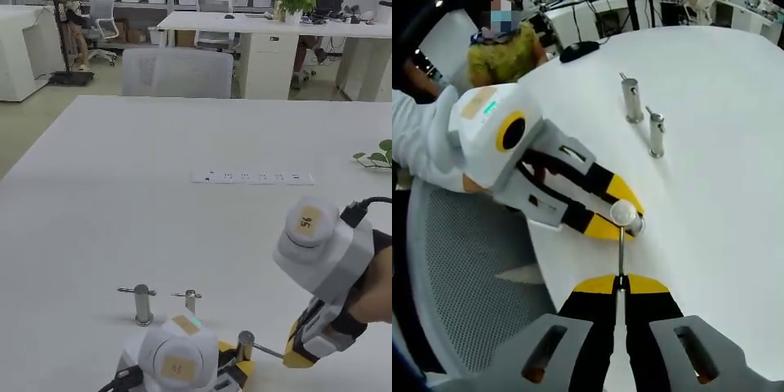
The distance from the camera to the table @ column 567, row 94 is 287 millimetres.
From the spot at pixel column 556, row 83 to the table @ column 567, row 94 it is 69 millimetres.
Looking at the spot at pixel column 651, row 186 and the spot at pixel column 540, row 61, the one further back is the spot at pixel column 540, row 61.
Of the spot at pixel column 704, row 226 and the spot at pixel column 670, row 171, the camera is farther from the spot at pixel column 670, row 171.
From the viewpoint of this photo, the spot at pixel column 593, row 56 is 322 millimetres away.
